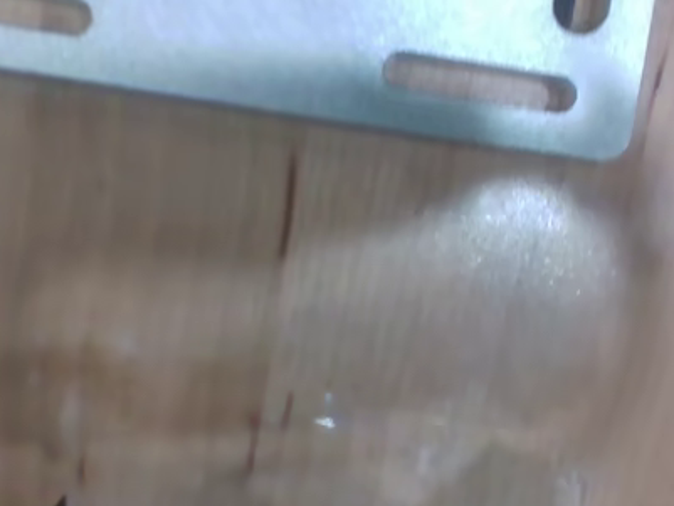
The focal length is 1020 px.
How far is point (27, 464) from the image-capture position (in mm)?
166

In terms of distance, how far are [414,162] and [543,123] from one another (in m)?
0.022

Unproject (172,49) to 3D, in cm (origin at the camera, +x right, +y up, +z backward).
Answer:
(-2.5, 3.1, -16.0)

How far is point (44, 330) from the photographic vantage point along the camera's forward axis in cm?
16.5

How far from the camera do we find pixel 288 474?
169mm

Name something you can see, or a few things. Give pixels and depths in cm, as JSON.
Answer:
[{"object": "slotted metal plate", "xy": [251, 10], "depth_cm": 16.0}]

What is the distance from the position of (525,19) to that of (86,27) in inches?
2.68

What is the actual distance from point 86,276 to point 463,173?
63 millimetres

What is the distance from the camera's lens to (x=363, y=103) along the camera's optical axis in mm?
163

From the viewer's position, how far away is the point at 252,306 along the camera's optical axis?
0.167m

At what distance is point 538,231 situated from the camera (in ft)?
0.553

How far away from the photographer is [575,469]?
0.172 metres

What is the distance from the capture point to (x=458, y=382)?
17.0 centimetres

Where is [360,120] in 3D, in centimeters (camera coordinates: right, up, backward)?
(0.4, 2.1, -16.3)
